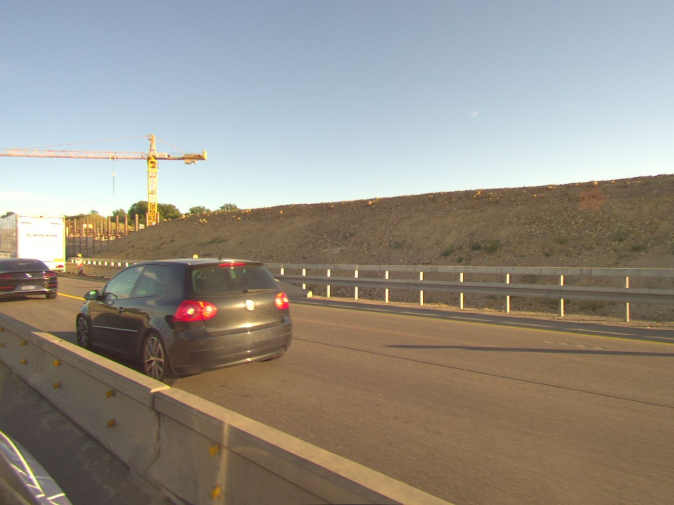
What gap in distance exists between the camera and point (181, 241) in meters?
36.4

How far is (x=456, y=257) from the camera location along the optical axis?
1784cm

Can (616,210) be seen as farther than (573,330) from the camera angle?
Yes

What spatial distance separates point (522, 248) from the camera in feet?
53.8

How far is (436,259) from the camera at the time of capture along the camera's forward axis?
720 inches

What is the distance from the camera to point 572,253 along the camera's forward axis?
14.8 metres

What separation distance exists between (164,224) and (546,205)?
128 ft

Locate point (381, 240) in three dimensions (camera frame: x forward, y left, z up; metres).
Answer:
(22.12, -2.35, 0.59)

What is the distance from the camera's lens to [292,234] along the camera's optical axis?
27.8 meters

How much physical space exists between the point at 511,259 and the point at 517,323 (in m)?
7.93

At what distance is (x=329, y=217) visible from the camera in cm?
2769

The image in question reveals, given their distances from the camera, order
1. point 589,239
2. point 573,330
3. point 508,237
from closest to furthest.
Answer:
1. point 573,330
2. point 589,239
3. point 508,237

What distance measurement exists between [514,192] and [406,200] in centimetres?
640

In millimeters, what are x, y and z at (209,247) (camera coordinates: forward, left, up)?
(31968, 9516, 349)

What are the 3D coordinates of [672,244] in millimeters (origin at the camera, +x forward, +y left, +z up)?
(13100, -10831, 262)

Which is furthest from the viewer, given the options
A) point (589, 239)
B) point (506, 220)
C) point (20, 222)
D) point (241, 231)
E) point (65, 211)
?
point (241, 231)

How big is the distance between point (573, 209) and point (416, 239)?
23.1 feet

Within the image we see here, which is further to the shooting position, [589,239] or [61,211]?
[61,211]

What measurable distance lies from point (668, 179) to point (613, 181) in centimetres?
216

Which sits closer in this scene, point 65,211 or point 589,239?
point 589,239

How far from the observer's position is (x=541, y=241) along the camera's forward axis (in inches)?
641

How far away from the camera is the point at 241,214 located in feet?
120

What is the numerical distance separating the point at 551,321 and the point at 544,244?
26.7 ft
